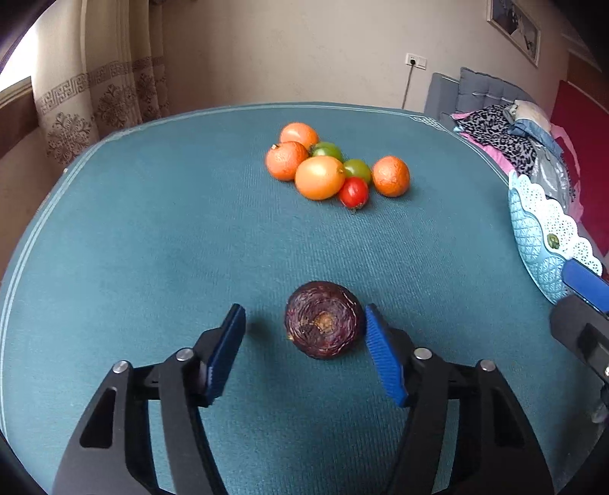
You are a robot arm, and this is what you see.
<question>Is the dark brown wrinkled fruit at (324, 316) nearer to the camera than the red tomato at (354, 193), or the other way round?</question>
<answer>That's the dark brown wrinkled fruit.</answer>
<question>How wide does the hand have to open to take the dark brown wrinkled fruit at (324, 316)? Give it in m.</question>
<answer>Approximately 0.038 meters.</answer>
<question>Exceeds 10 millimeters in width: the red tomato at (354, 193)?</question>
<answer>yes</answer>
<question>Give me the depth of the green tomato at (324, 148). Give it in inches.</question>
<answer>Somewhere near 7.9 inches.</answer>
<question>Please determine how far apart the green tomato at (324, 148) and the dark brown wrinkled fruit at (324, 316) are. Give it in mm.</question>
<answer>Roughly 155 millimeters in a straight line.</answer>
